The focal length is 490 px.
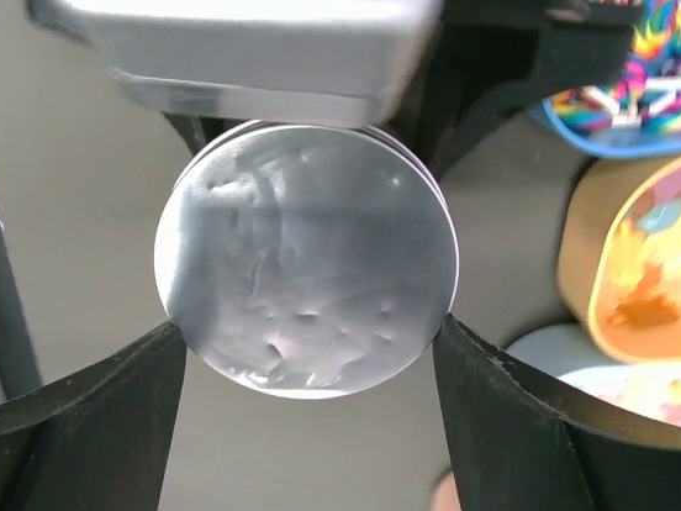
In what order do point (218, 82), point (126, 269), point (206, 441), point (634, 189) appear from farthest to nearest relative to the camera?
1. point (206, 441)
2. point (126, 269)
3. point (634, 189)
4. point (218, 82)

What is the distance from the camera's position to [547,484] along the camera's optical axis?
0.257ft

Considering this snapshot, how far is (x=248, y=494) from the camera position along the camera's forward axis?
321mm

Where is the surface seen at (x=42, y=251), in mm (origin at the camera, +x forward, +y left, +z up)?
(236, 150, 2)

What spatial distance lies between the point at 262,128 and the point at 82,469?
0.083 meters

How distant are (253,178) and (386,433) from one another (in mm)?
225

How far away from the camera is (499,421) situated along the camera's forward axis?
99 millimetres

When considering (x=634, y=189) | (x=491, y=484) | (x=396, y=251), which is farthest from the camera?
(x=634, y=189)

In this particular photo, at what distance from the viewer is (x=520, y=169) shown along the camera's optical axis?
22.7 cm

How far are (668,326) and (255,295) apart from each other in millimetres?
221

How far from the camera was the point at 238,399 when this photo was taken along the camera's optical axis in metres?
0.284

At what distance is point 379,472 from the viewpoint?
316 mm

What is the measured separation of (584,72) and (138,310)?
0.747ft

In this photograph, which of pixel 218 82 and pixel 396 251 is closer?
pixel 218 82

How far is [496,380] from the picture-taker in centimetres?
10.3

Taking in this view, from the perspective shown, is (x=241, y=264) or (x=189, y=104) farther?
(x=241, y=264)

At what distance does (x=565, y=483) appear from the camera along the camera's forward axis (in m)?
0.073

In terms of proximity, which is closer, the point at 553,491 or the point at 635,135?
the point at 553,491

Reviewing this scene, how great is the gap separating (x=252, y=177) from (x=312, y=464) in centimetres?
24.3

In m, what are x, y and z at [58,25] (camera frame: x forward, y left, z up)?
(0.103, 0.062, 0.051)

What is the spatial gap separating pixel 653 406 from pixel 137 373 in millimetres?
300

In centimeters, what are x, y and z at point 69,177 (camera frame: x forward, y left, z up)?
(21.9, 12.6, 3.7)

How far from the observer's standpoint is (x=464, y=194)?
23.2 cm
